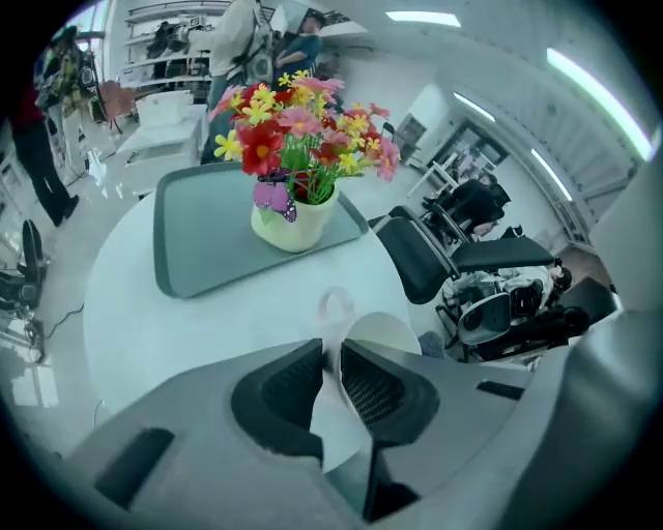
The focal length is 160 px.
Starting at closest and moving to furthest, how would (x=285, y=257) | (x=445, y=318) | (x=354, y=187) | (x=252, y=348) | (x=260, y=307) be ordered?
(x=252, y=348) → (x=260, y=307) → (x=285, y=257) → (x=445, y=318) → (x=354, y=187)

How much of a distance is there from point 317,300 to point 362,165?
0.162m

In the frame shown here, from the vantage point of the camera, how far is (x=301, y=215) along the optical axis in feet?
0.546

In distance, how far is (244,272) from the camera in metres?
0.167

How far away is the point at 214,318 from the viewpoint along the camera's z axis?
5.50 inches

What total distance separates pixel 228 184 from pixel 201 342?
0.818 ft

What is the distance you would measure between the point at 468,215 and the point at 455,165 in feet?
3.514

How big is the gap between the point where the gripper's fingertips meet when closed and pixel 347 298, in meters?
0.113

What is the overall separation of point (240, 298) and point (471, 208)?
7.206 feet

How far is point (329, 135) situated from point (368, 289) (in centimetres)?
21.2

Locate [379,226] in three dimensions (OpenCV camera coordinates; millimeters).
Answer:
(214, -171, 666)

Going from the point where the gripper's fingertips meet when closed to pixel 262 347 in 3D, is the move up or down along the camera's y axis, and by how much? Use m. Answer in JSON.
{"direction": "down", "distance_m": 0.034}

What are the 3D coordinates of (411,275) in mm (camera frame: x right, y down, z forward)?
(359, 50, 654)

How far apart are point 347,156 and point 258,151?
6.8 centimetres

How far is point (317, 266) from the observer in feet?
0.749

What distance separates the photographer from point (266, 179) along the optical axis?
3.15 inches

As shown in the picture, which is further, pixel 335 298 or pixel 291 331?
pixel 335 298

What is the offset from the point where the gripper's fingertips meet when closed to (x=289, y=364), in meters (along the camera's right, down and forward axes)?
(-0.028, -0.005, -0.043)

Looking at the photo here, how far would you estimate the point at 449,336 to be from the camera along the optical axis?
1.306m

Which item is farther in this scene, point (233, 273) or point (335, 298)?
point (335, 298)

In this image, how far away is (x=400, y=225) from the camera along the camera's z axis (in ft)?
2.095

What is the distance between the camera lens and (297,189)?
0.160 m

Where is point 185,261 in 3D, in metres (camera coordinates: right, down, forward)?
(-0.174, -0.004, 0.148)

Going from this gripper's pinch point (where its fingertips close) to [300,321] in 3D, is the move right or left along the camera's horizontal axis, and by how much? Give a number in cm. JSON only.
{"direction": "left", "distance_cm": 4.4}

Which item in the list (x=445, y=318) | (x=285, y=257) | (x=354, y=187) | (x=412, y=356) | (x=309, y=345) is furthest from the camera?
(x=354, y=187)

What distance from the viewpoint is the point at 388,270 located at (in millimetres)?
290

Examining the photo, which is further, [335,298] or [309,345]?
[335,298]
